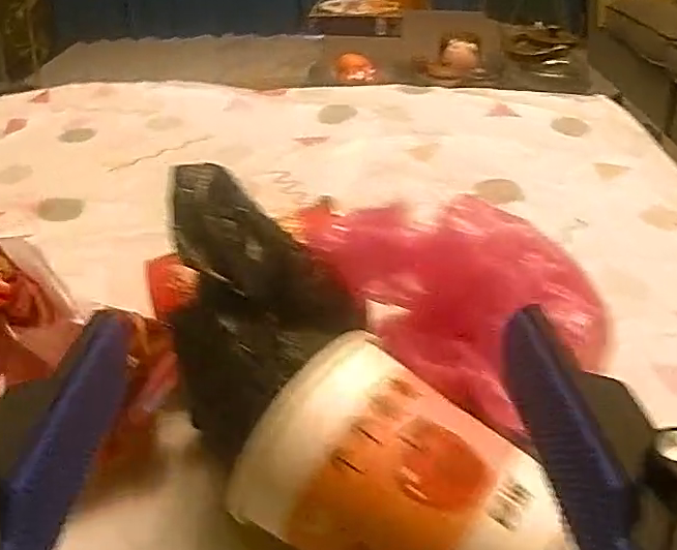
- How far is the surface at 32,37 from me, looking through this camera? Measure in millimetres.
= 2091
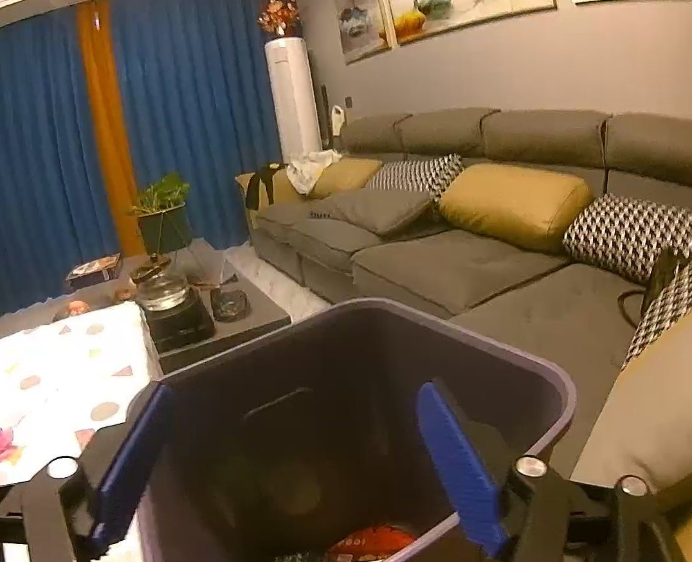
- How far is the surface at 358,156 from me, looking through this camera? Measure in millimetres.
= 2715
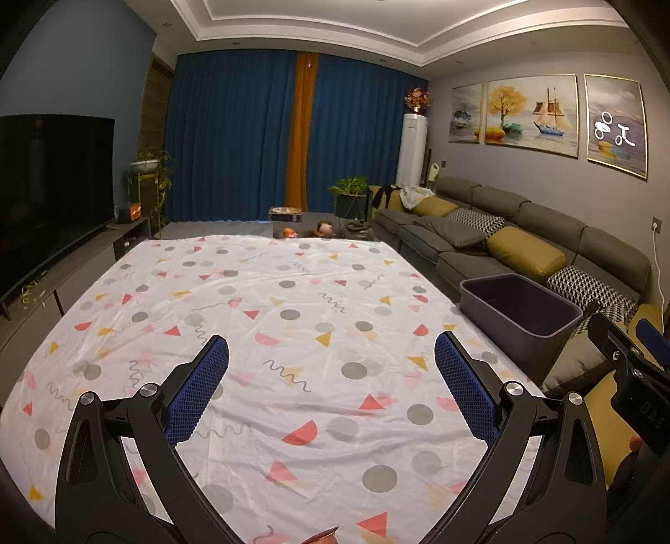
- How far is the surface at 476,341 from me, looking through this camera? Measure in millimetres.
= 365
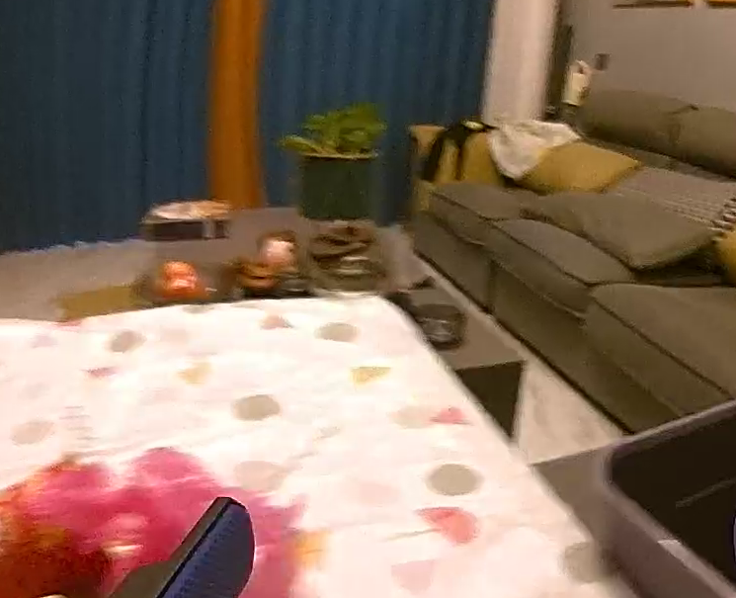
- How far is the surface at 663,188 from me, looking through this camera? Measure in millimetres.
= 1900
